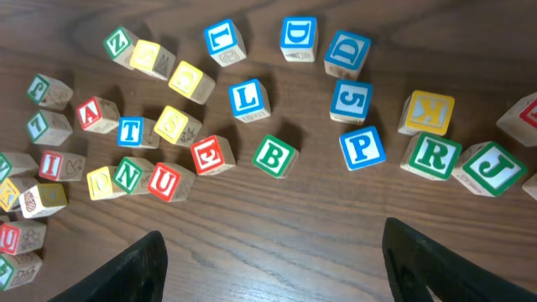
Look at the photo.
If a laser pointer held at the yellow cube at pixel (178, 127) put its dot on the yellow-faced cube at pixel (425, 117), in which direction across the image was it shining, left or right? Right
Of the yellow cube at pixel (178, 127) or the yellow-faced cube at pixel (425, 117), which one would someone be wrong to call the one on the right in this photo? The yellow cube
